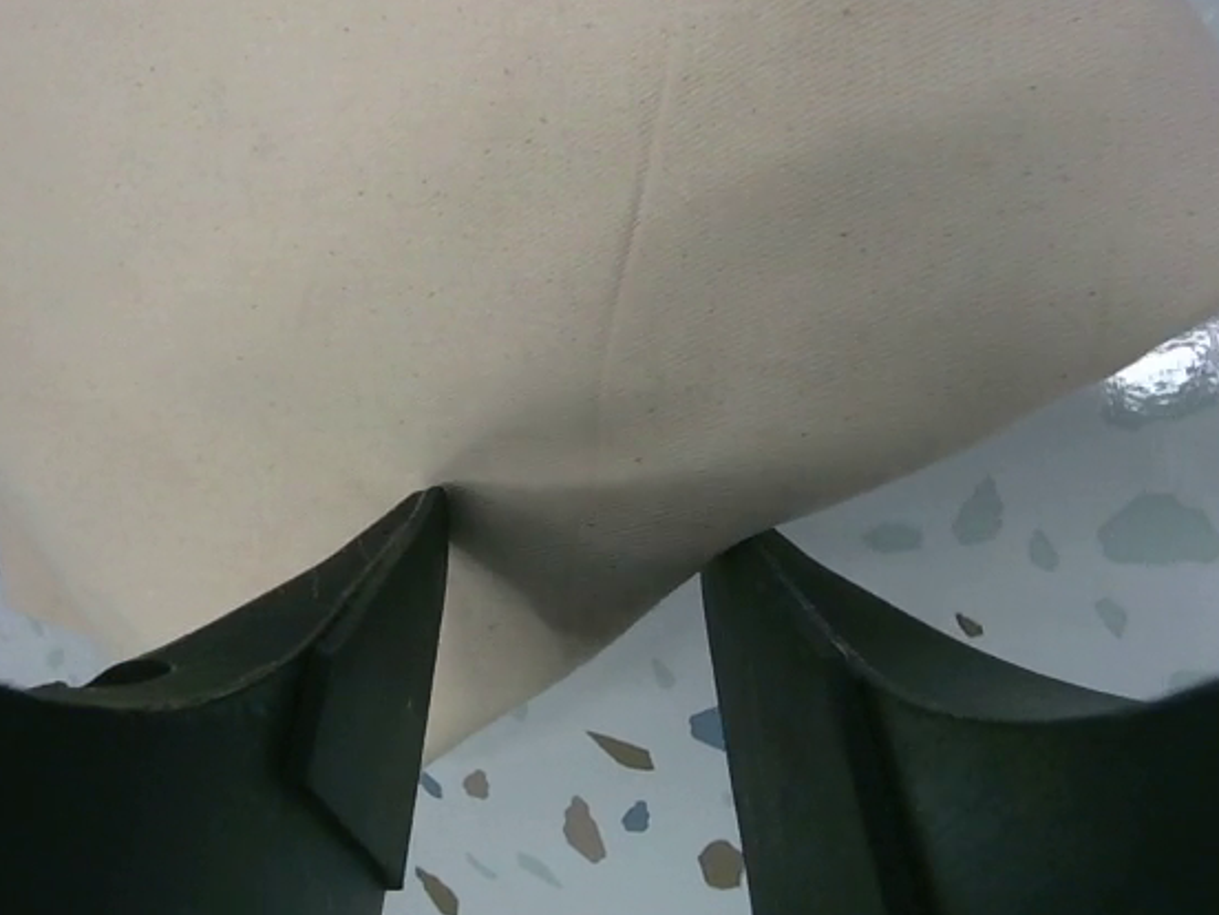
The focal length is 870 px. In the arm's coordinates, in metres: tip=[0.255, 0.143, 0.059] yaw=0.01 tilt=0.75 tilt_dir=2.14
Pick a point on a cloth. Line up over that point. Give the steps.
Cloth: pixel (654, 206)
Going straight down, the gripper lands at: (607, 488)
Error right in the image ≈ 0.009 m
Error up in the image ≈ 0.051 m
Image right, in the arm's axes = (cos(yaw), sin(yaw)) = (cos(0.01), sin(0.01)) = (1.000, 0.010)
Image up, in the arm's axes = (-sin(yaw), cos(yaw)) = (-0.010, 1.000)
Move = error right × image right + error up × image up = 0.009 × (1.000, 0.010) + 0.051 × (-0.010, 1.000) = (0.008, 0.051) m
Target = tip + move = (0.255, 0.143) + (0.008, 0.051) = (0.263, 0.194) m
Length of the move = √(0.008² + 0.051²) = 0.052 m
Lined up to begin with (within 0.02 m)? 0.052 ≥ 0.02, so no
